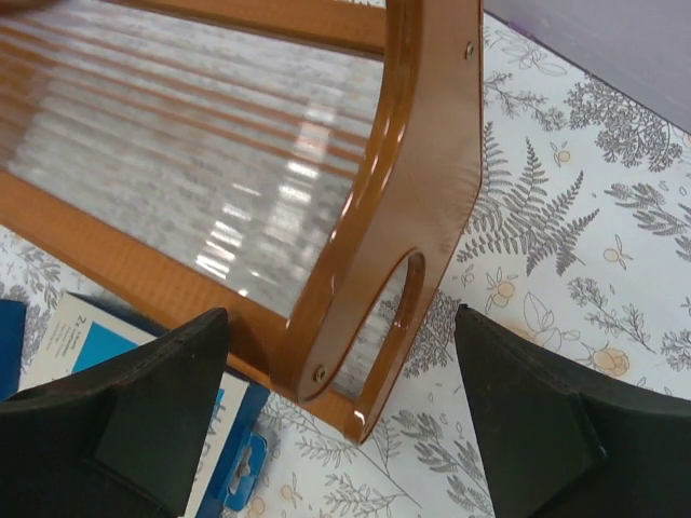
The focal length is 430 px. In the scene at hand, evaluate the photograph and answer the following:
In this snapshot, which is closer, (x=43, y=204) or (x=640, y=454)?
(x=640, y=454)

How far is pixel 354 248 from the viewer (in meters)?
0.127

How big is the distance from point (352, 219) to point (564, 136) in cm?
23.0

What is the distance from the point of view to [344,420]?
0.265m

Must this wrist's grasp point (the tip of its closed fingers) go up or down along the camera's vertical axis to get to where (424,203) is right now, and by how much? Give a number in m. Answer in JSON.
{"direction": "up", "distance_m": 0.044}

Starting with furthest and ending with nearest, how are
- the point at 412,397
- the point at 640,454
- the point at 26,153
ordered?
the point at 412,397
the point at 26,153
the point at 640,454

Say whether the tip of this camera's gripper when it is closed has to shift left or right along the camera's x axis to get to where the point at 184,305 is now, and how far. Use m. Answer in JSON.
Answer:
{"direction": "left", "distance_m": 0.060}

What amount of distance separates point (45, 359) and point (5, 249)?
0.171 m

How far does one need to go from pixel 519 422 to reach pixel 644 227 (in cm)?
22.9

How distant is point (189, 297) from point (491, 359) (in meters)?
0.111

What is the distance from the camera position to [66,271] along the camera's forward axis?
399 millimetres

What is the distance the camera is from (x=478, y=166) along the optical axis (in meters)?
0.254

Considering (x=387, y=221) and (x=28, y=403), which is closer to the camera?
(x=28, y=403)

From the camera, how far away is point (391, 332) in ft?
0.828

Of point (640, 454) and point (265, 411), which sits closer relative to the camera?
point (640, 454)

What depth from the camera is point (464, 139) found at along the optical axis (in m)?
0.194

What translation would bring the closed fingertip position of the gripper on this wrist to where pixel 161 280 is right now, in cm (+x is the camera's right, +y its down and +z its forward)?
(-7.2, -1.3, 1.8)

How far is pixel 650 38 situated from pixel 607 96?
47 millimetres

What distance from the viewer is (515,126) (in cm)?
29.9

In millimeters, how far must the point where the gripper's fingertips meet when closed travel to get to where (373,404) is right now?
123

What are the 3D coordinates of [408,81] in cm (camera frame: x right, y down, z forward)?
(1.7, -5.0, 11.7)

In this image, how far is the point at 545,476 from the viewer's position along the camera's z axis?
84mm

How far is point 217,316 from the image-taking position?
0.453 feet

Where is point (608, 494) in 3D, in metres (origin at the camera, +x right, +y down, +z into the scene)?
(0.041, 0.036, 0.066)

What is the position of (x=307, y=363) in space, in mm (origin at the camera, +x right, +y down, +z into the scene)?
(-12, 30, 129)

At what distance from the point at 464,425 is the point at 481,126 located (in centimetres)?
18.0

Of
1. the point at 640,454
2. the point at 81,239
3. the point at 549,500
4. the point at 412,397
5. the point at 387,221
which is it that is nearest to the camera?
the point at 640,454
